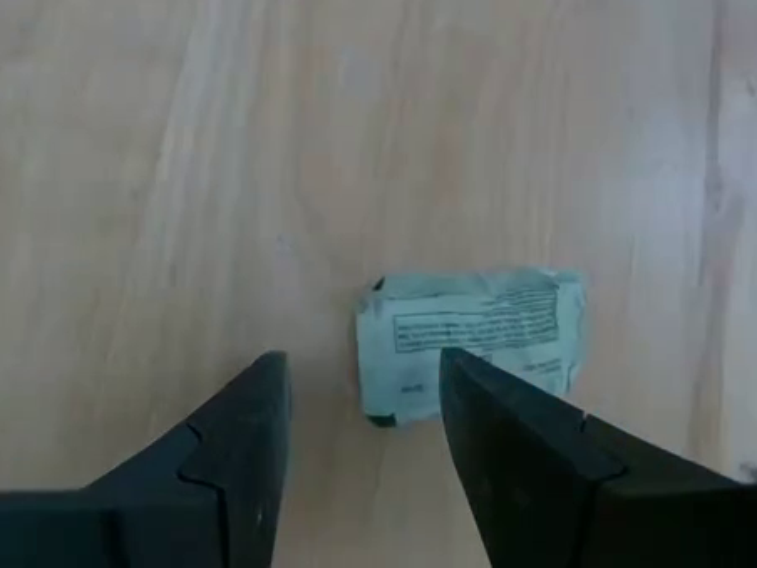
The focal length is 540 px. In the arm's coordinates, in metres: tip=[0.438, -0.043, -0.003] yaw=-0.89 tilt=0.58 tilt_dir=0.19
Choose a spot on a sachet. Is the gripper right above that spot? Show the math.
Sachet: at (473, 340)
Where the gripper would land: (359, 367)
Error right in the picture ~ 0.024 m
Error up in the picture ~ 0.005 m
Picture right, in the arm's axes = (cos(yaw), sin(yaw)) = (cos(-0.89), sin(-0.89)) = (0.629, -0.777)
Picture up, in the arm's axes = (-sin(yaw), cos(yaw)) = (0.777, 0.629)
Move = error right * picture right + error up * picture up = 0.024 * (0.629, -0.777) + 0.005 * (0.777, 0.629) = (0.019, -0.016) m
New position = tip + move = (0.438, -0.043) + (0.019, -0.016) = (0.457, -0.059) m
Distance to move = sqrt(0.019**2 + (-0.016)**2) = 0.025 m
Lined up (within 0.02 m)? 0.025 >= 0.02, so no
